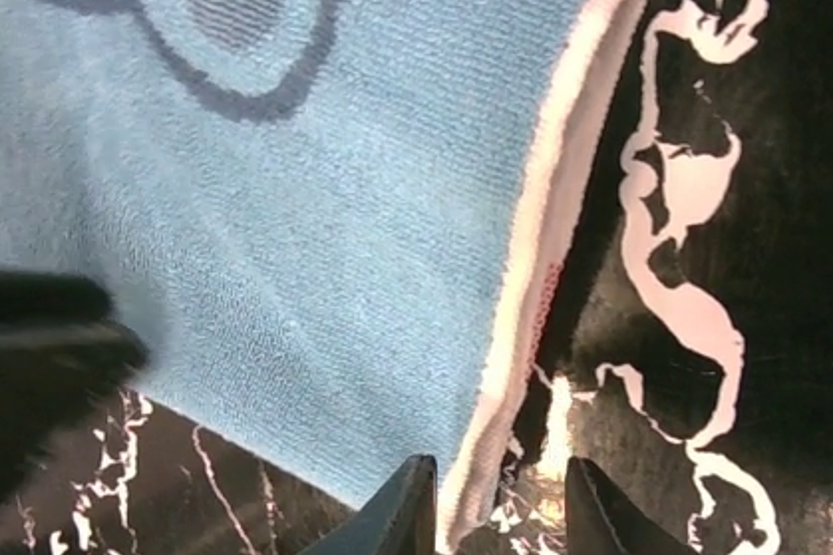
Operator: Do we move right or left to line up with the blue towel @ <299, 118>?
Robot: left
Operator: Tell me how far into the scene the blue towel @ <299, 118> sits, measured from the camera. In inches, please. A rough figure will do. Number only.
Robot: 6
